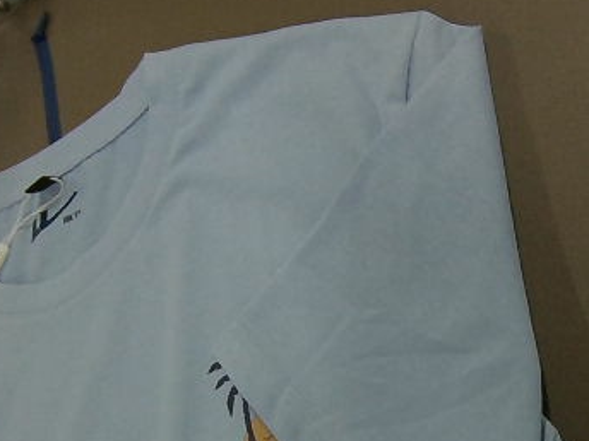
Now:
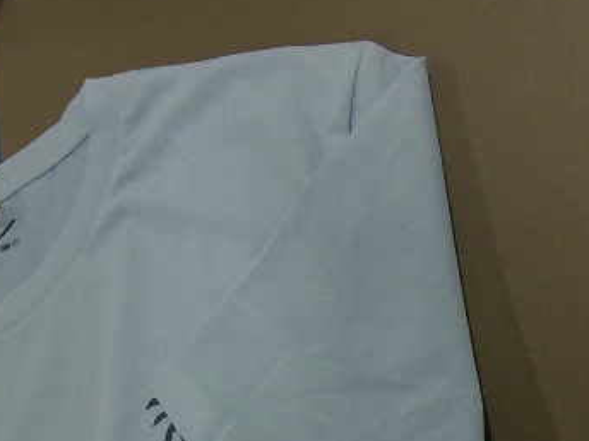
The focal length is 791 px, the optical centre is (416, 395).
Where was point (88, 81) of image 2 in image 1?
[147, 55]
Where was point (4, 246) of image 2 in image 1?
[67, 218]
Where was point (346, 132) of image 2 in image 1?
[403, 102]
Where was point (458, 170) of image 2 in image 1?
[513, 137]
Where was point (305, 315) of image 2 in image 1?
[363, 280]
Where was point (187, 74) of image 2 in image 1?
[244, 47]
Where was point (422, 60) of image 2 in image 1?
[478, 29]
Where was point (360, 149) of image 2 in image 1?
[416, 118]
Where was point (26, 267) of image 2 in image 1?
[89, 237]
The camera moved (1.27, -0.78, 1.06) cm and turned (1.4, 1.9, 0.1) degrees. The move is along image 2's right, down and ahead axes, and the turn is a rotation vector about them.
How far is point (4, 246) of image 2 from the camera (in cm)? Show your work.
Match in image 1: (67, 218)
Lens distortion: small
With the camera's turn undone = (67, 218) rotated by (-1.4, -1.9, -0.1) degrees = (37, 236)
Shift in x = 37 - 4 = 33 px
Pixels from centre = 37 - 416 = -379 px
Depth = (focal length · move right - pixels from centre · move ahead) / shift = (791 · 1.27 - (-379) · 1.06) / 33 = (1004.57 - (-401.74)) / 33 = 1406.31 / 33 = 42.6 cm
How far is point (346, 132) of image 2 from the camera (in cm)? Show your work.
Match in image 1: (403, 102)
Lens distortion: small
With the camera's turn undone = (403, 102) rotated by (-1.4, -1.9, -0.1) degrees = (376, 124)
Shift in x = 376 - 346 = 30 px
Pixels from centre = 376 - 416 = -40 px
Depth = (focal length · move right - pixels from centre · move ahead) / shift = (791 · 1.27 - (-40) · 1.06) / 30 = (1004.57 - (-42.4)) / 30 = 1046.97 / 30 = 34.9 cm
